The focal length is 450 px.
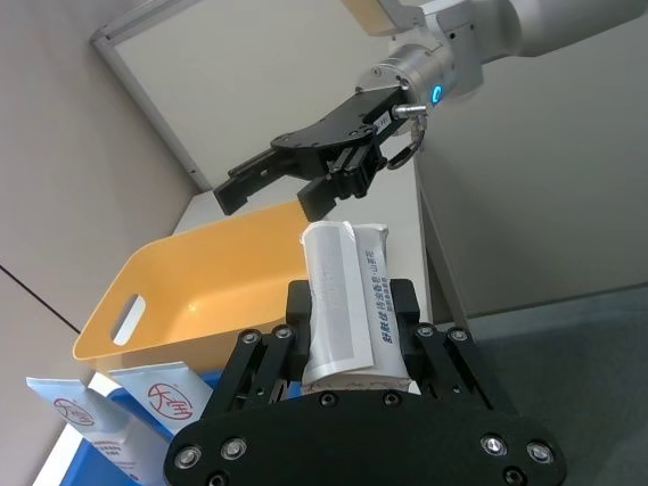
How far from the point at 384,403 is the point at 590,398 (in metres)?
1.248

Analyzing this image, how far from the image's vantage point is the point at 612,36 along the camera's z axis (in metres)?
0.791

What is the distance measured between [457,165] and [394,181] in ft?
0.776

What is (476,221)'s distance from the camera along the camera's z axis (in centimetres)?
108.1

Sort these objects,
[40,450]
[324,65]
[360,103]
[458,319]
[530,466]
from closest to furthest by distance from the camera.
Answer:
[530,466] → [360,103] → [40,450] → [324,65] → [458,319]

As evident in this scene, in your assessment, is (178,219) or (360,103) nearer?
(360,103)

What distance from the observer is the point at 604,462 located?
38.77 inches

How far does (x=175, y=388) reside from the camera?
374mm

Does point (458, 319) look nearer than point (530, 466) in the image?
No

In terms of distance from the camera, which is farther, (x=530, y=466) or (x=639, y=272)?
(x=639, y=272)

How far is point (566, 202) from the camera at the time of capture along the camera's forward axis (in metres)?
1.030

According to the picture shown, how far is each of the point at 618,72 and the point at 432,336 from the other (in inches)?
36.72

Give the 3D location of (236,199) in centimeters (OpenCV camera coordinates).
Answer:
(-6.0, -2.9, 30.7)

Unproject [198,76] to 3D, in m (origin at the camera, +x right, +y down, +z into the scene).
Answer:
(-0.247, -0.328, 0.888)

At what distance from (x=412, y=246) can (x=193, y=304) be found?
1.051 feet

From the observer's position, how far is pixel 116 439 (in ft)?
1.364

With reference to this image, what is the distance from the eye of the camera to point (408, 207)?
2.420ft

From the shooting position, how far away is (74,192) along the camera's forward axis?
2.468 ft

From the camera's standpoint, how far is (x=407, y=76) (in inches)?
12.91

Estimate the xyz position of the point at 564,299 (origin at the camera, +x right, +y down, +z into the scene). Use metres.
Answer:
(0.682, 0.162, 1.249)

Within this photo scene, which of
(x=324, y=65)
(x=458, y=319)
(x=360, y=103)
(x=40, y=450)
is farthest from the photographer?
(x=458, y=319)

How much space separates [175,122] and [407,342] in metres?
0.924

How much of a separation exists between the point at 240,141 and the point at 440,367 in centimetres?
91.0
